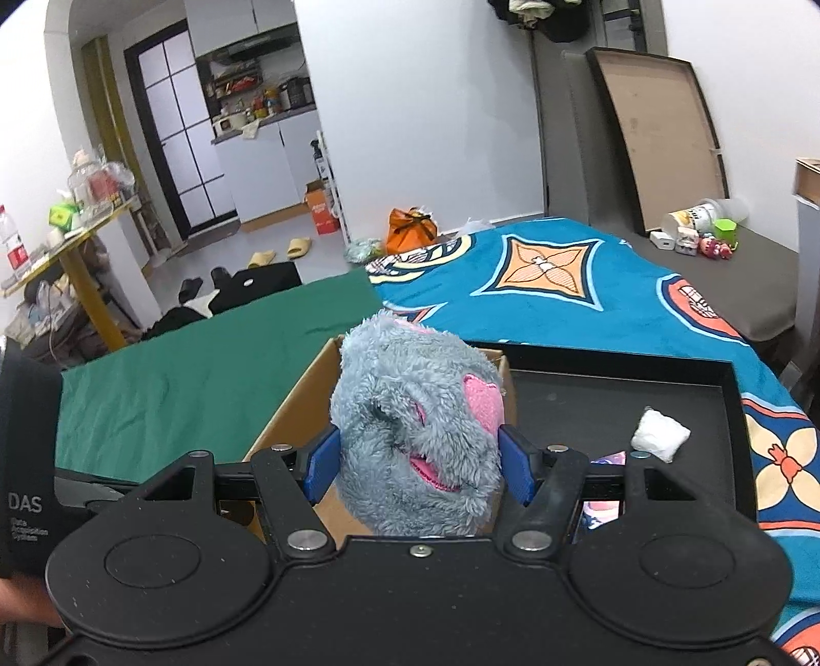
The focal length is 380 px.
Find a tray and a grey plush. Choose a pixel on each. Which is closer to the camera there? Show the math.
Tray: at (585, 401), depth ≈ 33.6 cm
Grey plush: at (397, 366), depth ≈ 12.3 cm
Comparison: 12.3 < 33.6
Answer: grey plush
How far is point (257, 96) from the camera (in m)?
2.27
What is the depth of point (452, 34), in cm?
114.4
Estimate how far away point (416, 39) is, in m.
1.14
